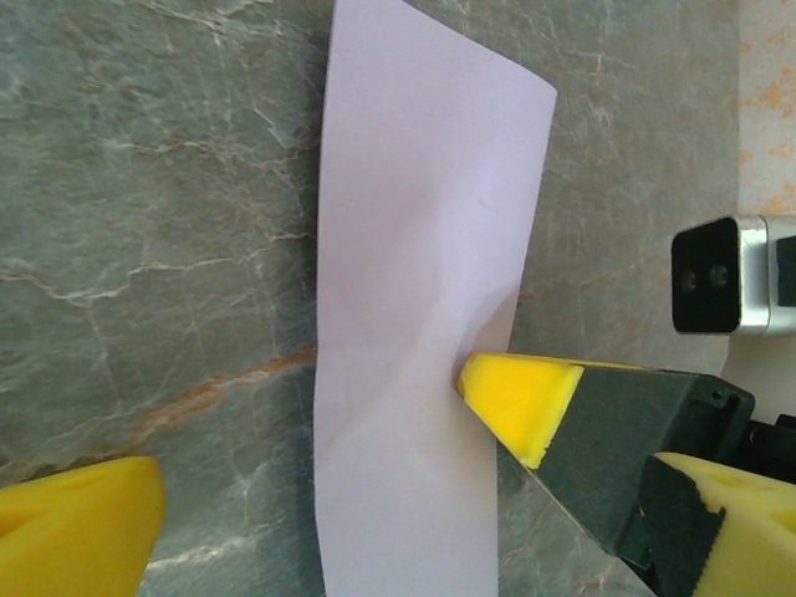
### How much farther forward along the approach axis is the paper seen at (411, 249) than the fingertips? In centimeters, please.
7.8

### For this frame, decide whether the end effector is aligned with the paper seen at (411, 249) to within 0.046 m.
yes

